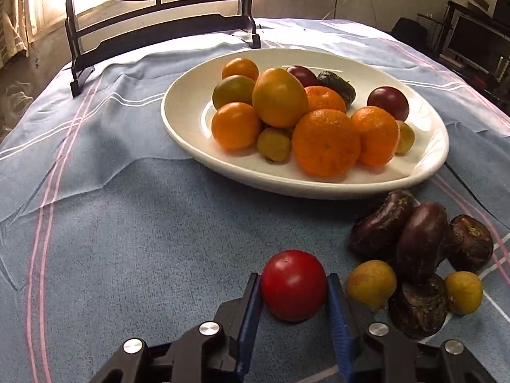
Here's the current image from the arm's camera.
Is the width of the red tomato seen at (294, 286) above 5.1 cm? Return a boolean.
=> False
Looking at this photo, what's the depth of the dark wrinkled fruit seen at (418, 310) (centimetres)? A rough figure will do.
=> 11 cm
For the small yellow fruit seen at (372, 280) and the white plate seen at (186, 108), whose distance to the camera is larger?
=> The white plate
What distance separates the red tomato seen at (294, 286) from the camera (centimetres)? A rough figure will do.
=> 10 cm
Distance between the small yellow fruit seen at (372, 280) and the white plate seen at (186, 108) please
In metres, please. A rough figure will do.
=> 0.20 m
